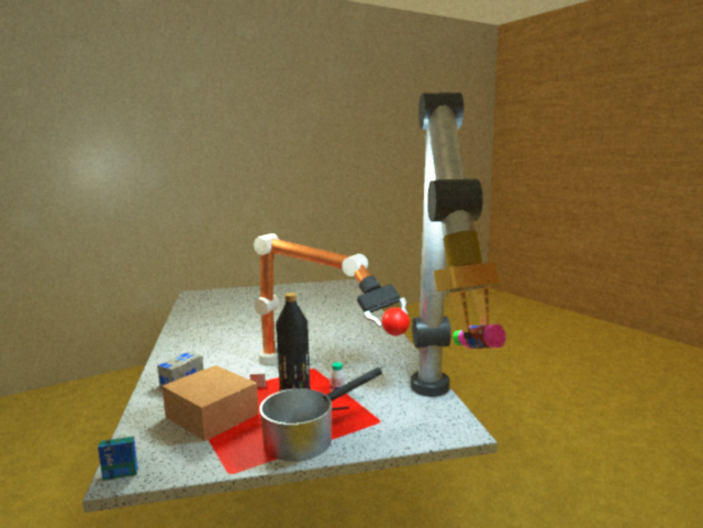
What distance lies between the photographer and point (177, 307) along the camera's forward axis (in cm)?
228.1

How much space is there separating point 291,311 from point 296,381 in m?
0.191

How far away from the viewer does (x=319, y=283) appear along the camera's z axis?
2649mm

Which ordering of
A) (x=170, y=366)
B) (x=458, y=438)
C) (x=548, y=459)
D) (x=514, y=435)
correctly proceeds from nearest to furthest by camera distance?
1. (x=458, y=438)
2. (x=170, y=366)
3. (x=548, y=459)
4. (x=514, y=435)

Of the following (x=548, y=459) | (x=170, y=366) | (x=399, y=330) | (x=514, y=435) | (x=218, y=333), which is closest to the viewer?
(x=399, y=330)

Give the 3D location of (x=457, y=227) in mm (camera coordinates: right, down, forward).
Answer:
(210, -73, 992)

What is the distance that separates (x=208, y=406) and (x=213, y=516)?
3.421 ft

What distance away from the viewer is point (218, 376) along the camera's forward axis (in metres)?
1.365

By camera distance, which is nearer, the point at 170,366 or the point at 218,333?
the point at 170,366

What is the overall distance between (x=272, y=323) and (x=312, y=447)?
569 mm

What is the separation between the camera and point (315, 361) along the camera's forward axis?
1674mm

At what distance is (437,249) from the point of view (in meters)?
1.322

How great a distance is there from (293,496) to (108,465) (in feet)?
3.913

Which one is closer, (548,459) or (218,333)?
(218,333)

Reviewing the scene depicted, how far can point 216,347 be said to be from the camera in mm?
1812

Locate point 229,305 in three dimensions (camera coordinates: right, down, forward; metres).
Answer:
(-0.562, 0.189, 2.300)

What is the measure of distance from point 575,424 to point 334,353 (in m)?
1.593

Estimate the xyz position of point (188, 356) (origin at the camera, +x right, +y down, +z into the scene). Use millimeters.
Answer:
(-501, 285, 1539)

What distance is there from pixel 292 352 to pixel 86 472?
1.589 meters

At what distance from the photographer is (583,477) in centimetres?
218.9

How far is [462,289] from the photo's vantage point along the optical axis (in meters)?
0.994

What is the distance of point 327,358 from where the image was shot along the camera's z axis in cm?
169.9

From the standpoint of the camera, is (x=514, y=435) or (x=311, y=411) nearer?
(x=311, y=411)
